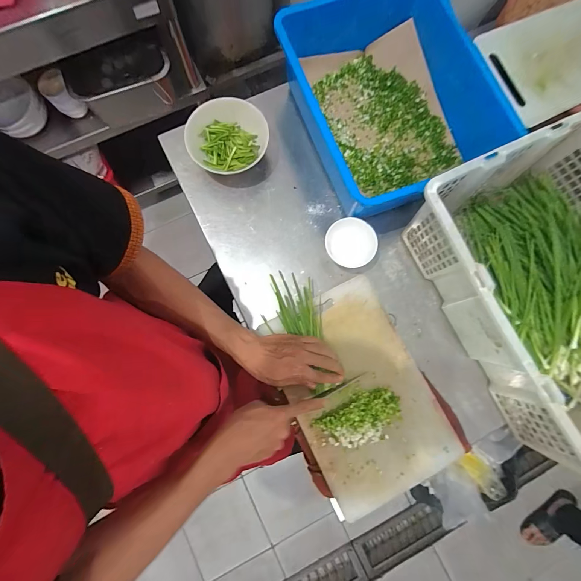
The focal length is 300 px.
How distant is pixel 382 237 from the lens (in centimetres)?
58.8

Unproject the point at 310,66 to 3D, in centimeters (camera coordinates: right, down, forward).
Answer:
(4.1, -45.8, 60.7)

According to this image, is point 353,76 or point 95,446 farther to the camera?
point 353,76

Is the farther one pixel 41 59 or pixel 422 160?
pixel 41 59

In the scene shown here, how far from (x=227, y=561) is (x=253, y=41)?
1.996 metres

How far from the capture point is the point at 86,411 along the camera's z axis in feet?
0.743

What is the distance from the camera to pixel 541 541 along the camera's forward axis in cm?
123.8

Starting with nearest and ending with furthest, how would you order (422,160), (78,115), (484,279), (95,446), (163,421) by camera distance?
1. (95,446)
2. (163,421)
3. (484,279)
4. (422,160)
5. (78,115)

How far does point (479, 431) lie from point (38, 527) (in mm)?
606

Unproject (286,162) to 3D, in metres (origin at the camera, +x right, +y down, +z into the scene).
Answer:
(-0.007, -0.262, 0.607)

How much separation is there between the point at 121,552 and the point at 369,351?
16.67 inches

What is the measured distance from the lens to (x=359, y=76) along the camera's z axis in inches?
24.78

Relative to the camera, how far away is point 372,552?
1313 mm

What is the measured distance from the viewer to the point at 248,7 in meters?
0.954

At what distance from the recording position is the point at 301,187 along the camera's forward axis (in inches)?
23.60

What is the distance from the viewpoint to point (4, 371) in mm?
176

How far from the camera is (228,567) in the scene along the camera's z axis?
120.3cm

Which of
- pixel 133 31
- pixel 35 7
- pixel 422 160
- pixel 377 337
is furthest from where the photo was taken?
pixel 133 31

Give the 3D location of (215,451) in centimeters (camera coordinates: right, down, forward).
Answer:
(-9.9, 21.2, 39.2)

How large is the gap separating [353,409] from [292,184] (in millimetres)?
437

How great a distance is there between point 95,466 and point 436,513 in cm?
159.3

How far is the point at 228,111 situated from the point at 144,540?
2.193 ft

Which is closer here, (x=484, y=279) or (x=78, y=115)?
(x=484, y=279)
